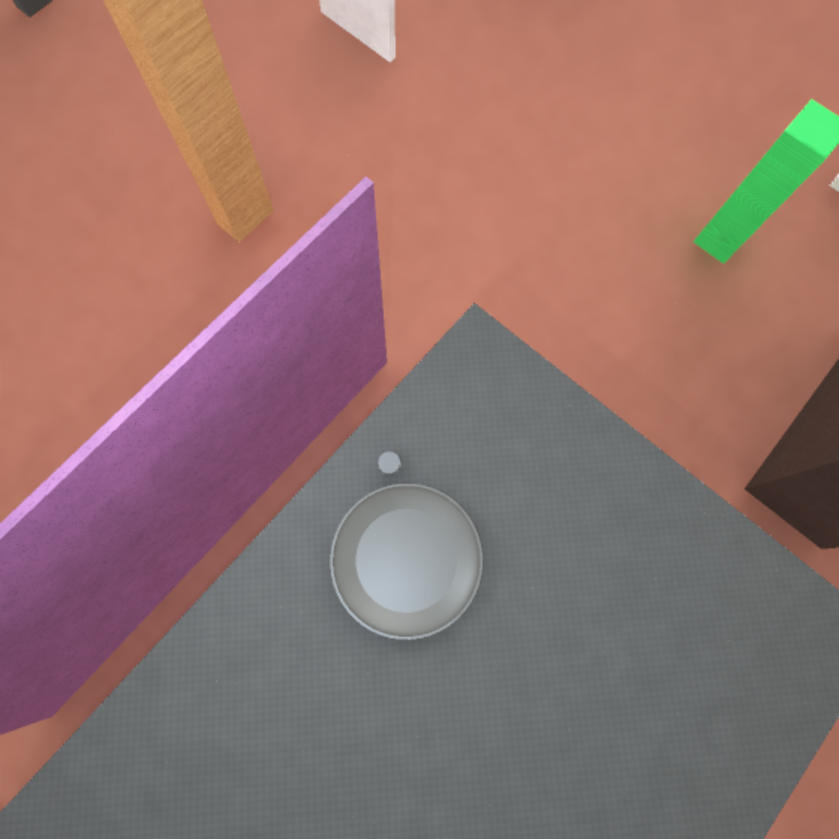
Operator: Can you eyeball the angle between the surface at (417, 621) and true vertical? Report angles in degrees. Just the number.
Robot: 65
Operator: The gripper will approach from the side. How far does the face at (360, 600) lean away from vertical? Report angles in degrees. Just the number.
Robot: 65
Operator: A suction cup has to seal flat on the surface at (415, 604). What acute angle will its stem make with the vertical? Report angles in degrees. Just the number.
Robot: 2
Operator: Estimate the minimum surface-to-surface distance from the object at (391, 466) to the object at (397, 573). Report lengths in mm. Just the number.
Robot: 21
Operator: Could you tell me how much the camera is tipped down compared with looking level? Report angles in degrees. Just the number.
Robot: 74
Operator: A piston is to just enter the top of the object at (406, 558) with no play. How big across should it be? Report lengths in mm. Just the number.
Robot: 260
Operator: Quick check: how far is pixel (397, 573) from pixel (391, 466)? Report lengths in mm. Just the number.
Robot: 191
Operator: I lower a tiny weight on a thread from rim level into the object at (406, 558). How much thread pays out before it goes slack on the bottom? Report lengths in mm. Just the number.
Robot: 23
